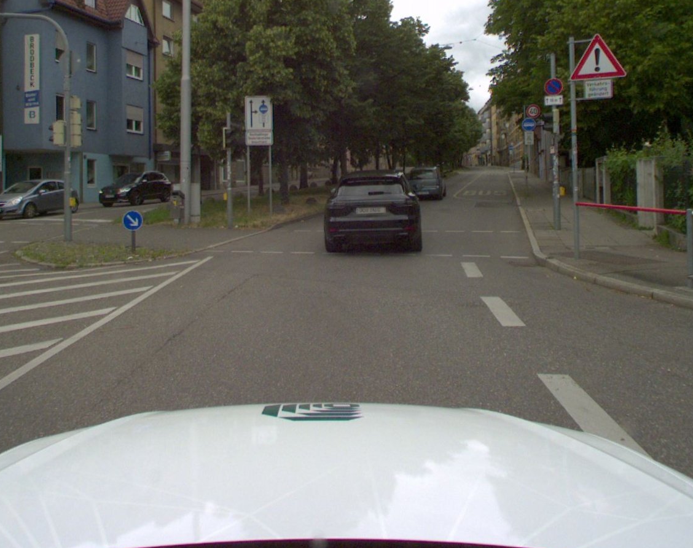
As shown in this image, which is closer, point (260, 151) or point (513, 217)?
point (513, 217)

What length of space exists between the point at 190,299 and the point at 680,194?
8988 mm

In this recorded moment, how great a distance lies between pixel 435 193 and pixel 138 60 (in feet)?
65.6

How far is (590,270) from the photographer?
9123 mm

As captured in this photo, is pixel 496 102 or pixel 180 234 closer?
pixel 180 234

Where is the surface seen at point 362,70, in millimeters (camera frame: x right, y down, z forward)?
(708, -9728, 27976)

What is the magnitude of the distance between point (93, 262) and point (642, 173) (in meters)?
12.3

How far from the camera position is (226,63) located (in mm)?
19668

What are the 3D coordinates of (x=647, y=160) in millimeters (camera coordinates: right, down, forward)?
(6869, -2642, 14015)

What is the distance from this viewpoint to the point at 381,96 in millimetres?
27747

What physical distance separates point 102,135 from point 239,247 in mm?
23757

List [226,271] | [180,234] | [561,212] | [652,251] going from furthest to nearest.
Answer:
[561,212], [180,234], [652,251], [226,271]

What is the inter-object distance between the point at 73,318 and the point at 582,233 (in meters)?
11.3

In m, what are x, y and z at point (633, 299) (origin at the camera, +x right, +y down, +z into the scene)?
(3.43, 0.25, 7.63)

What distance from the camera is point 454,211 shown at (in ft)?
70.1

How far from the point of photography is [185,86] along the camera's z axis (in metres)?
17.6

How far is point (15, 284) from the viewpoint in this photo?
889 centimetres

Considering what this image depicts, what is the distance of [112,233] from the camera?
52.1 ft

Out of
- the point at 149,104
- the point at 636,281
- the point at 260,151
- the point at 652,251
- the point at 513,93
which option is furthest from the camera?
the point at 149,104

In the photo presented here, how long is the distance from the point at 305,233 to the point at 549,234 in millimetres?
6092

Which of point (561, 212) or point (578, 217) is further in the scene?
point (561, 212)

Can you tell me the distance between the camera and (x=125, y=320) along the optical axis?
6665 mm

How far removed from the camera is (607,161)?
60.7 feet
